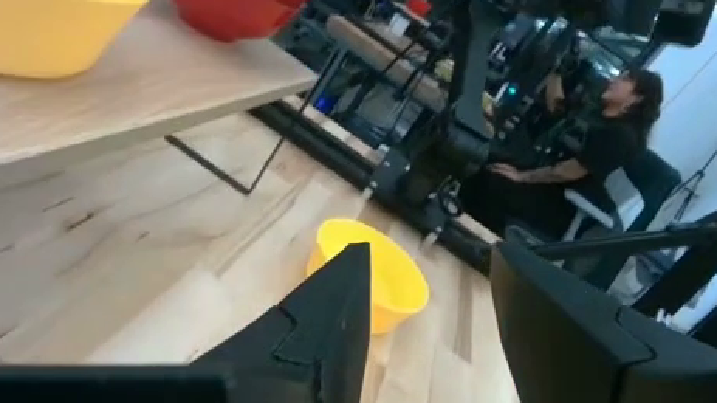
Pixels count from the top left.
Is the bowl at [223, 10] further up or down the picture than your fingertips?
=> up
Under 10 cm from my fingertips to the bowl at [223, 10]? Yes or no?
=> no
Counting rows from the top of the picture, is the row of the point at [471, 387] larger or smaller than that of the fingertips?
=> larger
